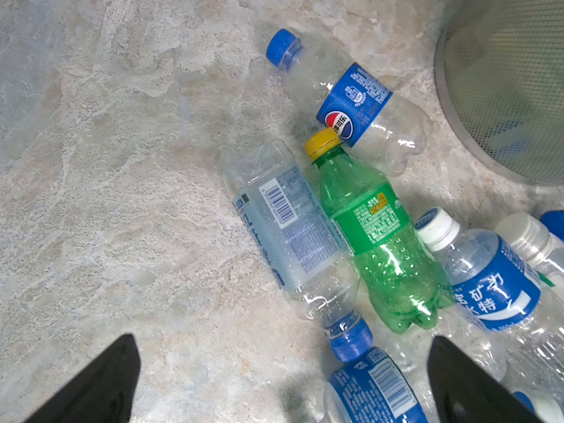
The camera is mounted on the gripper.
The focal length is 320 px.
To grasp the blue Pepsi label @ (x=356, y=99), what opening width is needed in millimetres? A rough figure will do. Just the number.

51

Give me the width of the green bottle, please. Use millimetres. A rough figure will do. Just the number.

49

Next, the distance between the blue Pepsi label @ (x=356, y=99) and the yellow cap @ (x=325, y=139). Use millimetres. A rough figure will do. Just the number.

39

